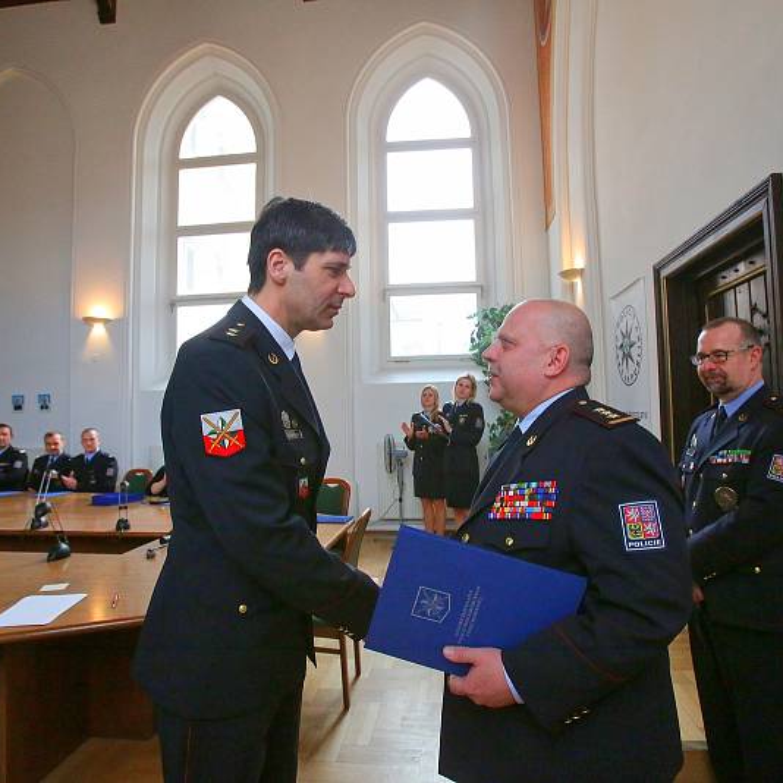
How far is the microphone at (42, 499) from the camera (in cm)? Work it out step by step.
Opposite edges: (51, 468), (37, 530)
Real span parallel to the image plane ≈ 33.9 cm
Span in the image = sqrt((51 - 37)^2 + (530 - 468)^2) = 64 px
Focal length ≈ 550 px
Depth = focal length * real span / span in the image = 550 * 33.9 / 64 = 291.3 cm
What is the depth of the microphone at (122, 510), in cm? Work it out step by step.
Opposite edges: (122, 480), (122, 534)
Real span parallel to the image plane ≈ 32.0 cm
Span in the image = 534 - 480 = 54 px
Depth = focal length * real span / span in the image = 550 * 32.0 / 54 = 325.9 cm
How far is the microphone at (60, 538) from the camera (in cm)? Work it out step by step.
Opposite edges: (55, 505), (52, 562)
Real span parallel to the image plane ≈ 23.2 cm
Span in the image = sqrt((55 - 52)^2 + (562 - 505)^2) = 57 px
Depth = focal length * real span / span in the image = 550 * 23.2 / 57 = 223.9 cm
